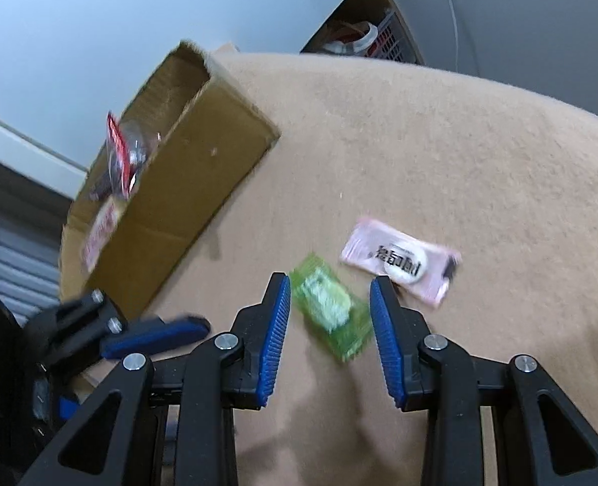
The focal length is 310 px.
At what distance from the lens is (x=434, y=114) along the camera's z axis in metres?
0.130

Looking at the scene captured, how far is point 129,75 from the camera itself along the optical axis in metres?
0.311

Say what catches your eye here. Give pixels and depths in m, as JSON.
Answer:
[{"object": "basket shelf", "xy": [374, 35], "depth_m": 0.515}, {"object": "tan cloth", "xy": [498, 169], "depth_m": 0.106}, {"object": "small green packet", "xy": [330, 308], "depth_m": 0.133}, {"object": "pink packet", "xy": [399, 262], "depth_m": 0.120}]

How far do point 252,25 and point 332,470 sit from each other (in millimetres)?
505

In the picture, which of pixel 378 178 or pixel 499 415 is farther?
pixel 378 178

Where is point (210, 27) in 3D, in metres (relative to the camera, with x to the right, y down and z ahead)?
(-0.131, -0.292, 0.338)

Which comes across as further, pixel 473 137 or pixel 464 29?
pixel 464 29

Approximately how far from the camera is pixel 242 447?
14.5 centimetres

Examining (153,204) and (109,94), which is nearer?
(153,204)

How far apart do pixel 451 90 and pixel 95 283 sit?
0.254 meters

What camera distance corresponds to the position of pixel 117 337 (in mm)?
126

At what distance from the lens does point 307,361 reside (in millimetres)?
138

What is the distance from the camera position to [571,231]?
3.23 inches

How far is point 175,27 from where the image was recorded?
311 millimetres

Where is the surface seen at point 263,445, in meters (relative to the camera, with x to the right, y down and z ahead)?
(-0.021, 0.109, 0.139)

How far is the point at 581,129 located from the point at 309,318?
153mm

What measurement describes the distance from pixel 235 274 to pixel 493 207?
5.59 inches

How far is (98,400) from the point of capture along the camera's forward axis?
56 mm
